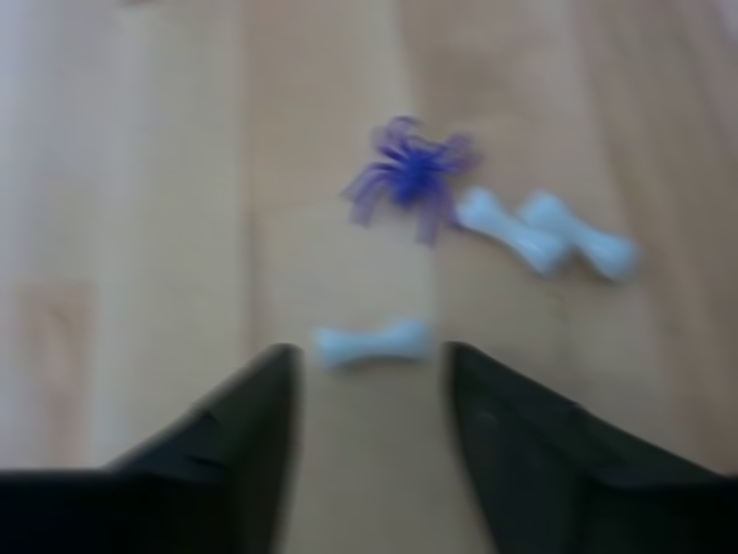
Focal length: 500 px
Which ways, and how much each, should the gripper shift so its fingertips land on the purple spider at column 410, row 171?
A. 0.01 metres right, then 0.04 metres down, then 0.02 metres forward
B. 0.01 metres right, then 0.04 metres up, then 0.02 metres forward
B. 0.01 metres right, then 0.04 metres up, then 0.02 metres forward
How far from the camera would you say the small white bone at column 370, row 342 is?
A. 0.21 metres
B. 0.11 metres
B. 0.11 metres
